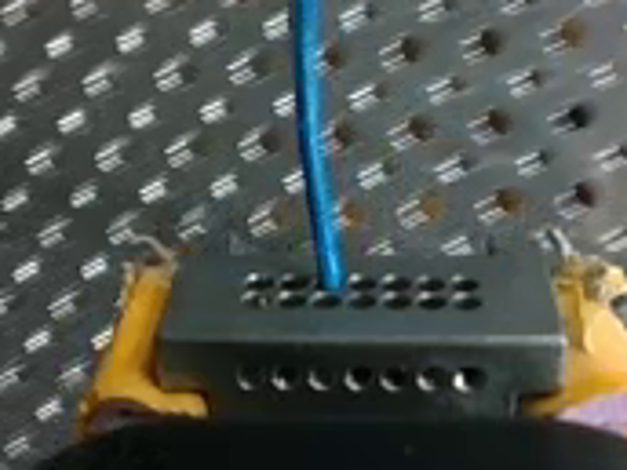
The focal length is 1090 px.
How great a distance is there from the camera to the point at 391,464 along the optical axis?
8.4 centimetres

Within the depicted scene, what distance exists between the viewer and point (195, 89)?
30.5 centimetres

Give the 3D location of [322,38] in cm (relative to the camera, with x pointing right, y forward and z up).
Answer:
(0.2, 28.8, 5.1)

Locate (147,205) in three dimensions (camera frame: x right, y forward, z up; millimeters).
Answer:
(-47, 315, 8)

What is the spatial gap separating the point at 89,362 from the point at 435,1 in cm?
14.5

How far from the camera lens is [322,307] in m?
0.119

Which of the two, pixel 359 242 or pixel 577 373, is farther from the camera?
pixel 359 242

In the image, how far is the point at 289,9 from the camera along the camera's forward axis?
29.1 cm

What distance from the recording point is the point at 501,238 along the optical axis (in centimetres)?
28.6

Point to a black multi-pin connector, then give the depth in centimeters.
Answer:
(362, 318), 11.6 centimeters

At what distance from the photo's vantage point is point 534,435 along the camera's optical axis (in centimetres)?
8.6

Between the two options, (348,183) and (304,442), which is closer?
(304,442)

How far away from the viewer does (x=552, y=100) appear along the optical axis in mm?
279

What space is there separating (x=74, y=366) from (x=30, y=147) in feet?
0.214

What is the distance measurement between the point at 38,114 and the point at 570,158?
150mm

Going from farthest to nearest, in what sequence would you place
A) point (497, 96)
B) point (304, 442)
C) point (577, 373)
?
point (497, 96) > point (577, 373) > point (304, 442)

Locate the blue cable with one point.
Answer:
[318,23]

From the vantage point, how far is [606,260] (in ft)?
0.929

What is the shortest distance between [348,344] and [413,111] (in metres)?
0.181
